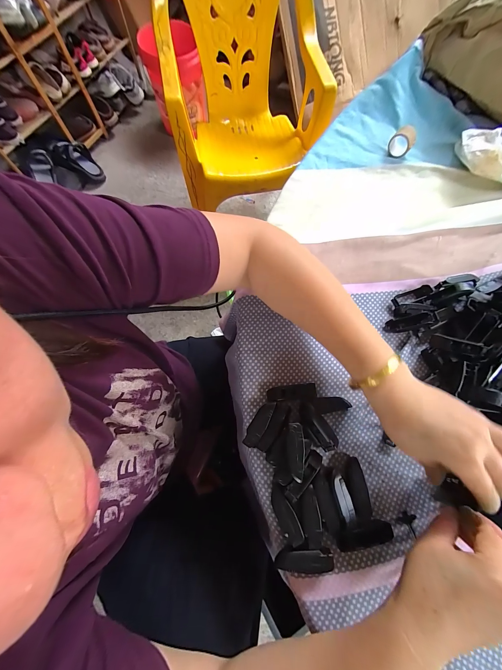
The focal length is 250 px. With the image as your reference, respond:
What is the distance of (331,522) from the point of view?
22.9cm

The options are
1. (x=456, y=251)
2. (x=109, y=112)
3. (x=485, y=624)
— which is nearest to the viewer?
(x=485, y=624)

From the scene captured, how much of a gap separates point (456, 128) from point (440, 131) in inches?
0.89

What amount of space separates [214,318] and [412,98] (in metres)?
0.940

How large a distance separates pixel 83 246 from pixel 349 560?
0.362 meters

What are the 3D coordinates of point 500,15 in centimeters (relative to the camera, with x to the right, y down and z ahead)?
(36.1, -45.5, 37.2)

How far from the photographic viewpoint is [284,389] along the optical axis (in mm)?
277

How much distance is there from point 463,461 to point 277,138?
130.4 cm

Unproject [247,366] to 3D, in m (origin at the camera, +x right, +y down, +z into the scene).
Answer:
(-0.004, 0.042, 0.300)

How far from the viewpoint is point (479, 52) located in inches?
15.75

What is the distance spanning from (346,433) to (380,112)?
21.31 inches

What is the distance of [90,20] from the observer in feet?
5.536

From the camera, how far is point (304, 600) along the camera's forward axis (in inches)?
8.66

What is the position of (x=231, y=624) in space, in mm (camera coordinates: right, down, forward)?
(-24, 361, 281)

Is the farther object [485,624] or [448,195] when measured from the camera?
[448,195]

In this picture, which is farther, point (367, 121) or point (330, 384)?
point (367, 121)

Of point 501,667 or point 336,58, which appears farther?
point 336,58

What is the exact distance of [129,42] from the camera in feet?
5.715

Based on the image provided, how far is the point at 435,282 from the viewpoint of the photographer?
0.332 meters

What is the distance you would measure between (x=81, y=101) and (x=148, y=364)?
2.115 metres

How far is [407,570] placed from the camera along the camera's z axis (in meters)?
0.184

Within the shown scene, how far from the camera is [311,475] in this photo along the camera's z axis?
24.4cm

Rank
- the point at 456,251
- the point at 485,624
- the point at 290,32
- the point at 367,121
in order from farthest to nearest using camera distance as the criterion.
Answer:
1. the point at 290,32
2. the point at 367,121
3. the point at 456,251
4. the point at 485,624
